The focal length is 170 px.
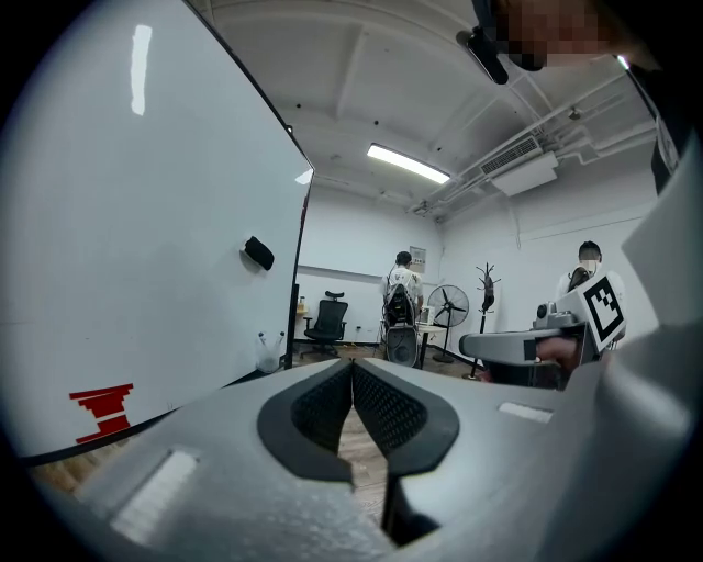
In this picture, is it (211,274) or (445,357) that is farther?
(445,357)

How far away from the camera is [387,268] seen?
3443mm

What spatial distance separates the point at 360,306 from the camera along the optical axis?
3.311m

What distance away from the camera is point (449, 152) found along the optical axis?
2.033 m

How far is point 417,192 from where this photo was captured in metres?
3.166

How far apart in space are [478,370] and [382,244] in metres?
3.021

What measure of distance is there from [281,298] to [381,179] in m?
3.273

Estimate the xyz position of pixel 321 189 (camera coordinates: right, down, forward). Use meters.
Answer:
(-0.595, -1.869, 3.129)

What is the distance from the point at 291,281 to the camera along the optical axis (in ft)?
2.282

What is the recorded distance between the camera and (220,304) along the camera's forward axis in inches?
14.07

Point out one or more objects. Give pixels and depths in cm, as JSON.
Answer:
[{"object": "markers", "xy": [268, 348], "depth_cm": 50.9}]

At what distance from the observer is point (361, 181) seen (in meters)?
2.905

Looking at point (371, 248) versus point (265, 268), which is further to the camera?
point (371, 248)

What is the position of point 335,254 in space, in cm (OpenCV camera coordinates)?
(-28.7, -50.6, 319.7)

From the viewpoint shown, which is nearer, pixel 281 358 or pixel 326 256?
pixel 281 358

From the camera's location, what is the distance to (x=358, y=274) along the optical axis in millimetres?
3314

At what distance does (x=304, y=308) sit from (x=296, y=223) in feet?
7.696

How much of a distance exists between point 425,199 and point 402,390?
12.185 ft
